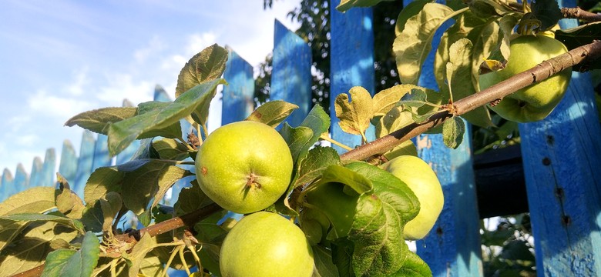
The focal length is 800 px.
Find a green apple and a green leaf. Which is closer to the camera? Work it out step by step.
Green apple: pixel (244, 166), depth ~ 51.6 cm
Green leaf: pixel (160, 116), depth ~ 46.3 cm
Compare the depths: 46.3 < 51.6
Closer to the camera: green leaf
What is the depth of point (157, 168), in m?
0.59
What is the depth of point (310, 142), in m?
0.52
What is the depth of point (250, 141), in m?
0.52
